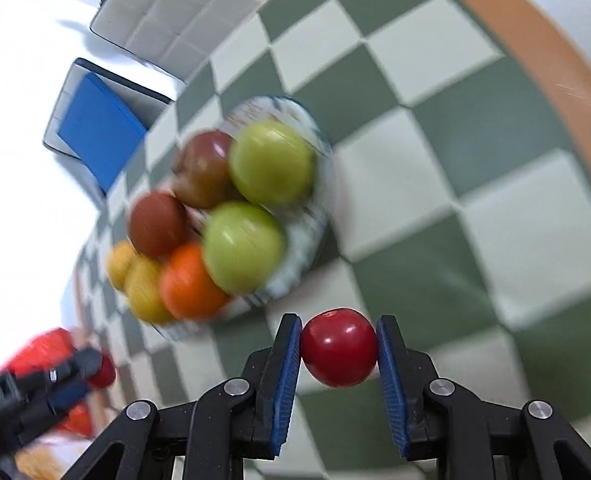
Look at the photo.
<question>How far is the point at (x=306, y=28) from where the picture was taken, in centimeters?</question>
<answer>25.5cm.</answer>
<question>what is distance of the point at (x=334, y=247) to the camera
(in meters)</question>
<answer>0.218m.</answer>
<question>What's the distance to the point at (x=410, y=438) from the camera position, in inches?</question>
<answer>2.3in.</answer>
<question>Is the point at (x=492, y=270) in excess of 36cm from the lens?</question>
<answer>No.</answer>
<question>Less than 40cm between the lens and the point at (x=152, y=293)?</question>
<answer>Yes.</answer>
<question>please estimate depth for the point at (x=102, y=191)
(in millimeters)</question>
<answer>1139mm.</answer>
